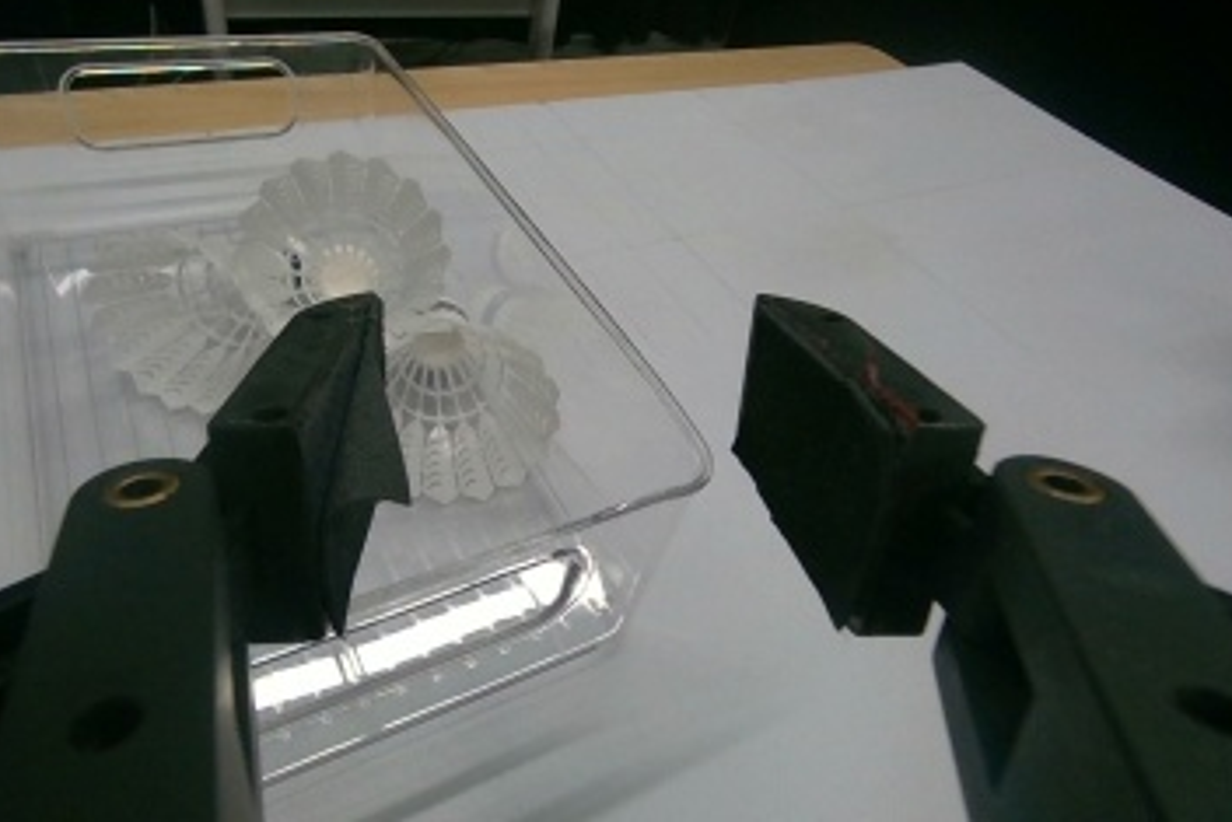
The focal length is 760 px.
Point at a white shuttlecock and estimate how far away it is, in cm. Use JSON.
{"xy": [341, 229], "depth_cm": 25.2}
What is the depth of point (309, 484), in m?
0.079
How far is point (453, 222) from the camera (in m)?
0.286
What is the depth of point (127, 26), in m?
1.562
